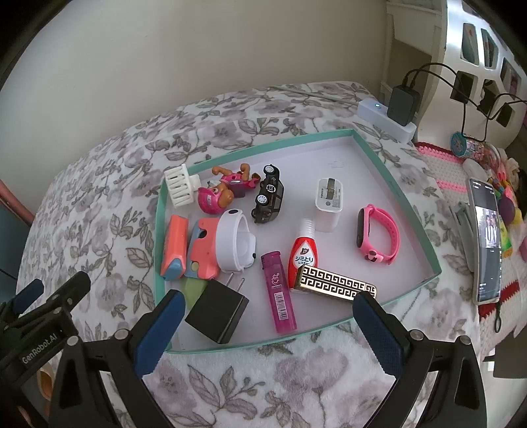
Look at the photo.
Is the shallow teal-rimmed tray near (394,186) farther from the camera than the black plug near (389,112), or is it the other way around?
the black plug
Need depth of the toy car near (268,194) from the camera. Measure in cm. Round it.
21 centimeters
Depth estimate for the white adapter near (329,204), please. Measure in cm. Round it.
18 centimeters
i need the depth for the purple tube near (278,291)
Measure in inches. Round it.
7 inches
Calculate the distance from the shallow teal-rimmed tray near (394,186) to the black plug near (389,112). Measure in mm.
167 millimeters
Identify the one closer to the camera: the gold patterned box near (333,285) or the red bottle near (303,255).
the gold patterned box
